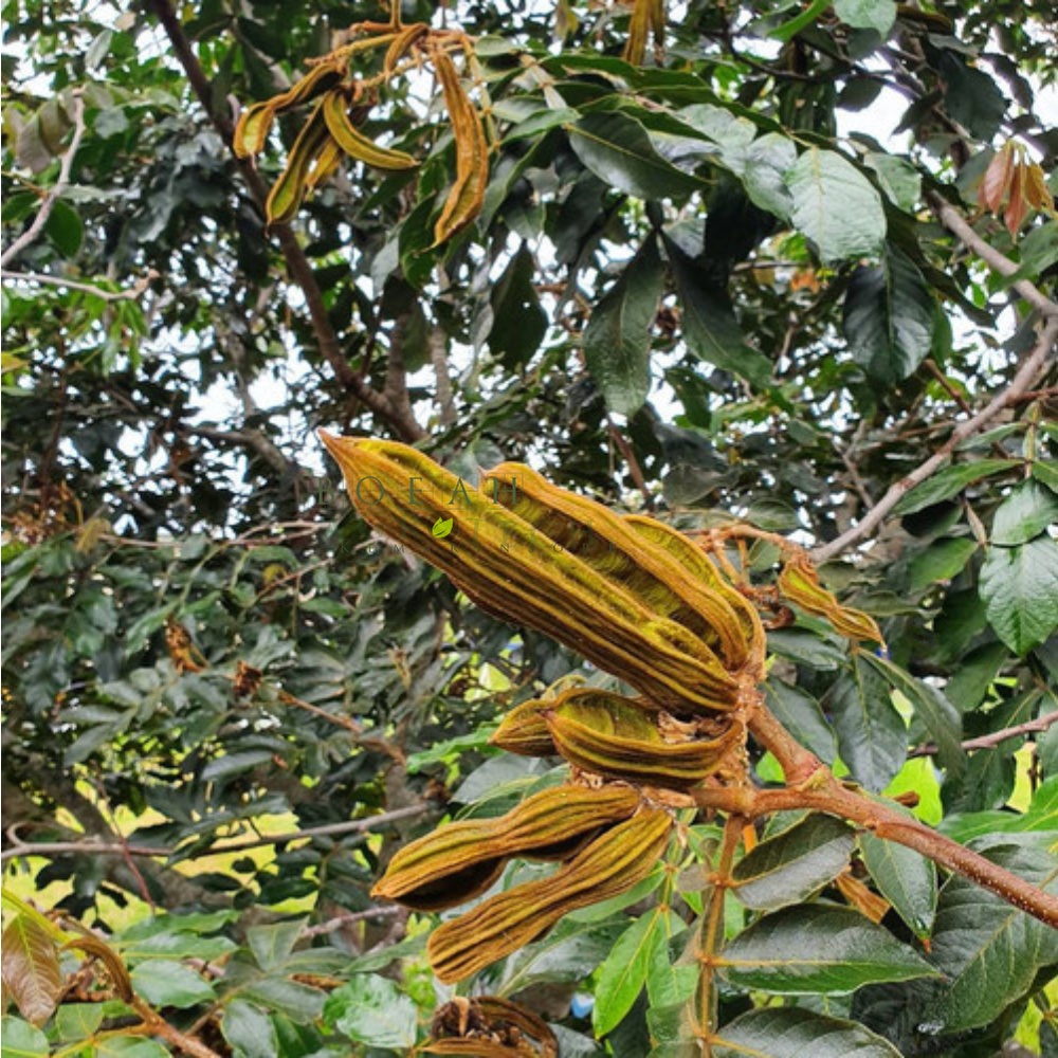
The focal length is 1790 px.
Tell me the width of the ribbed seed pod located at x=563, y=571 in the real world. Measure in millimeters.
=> I'd put it at 40mm.
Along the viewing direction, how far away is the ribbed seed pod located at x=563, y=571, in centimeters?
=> About 51.6cm from the camera.
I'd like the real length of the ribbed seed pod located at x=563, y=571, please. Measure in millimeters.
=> close to 145mm
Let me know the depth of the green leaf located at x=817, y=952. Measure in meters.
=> The depth is 0.564m.
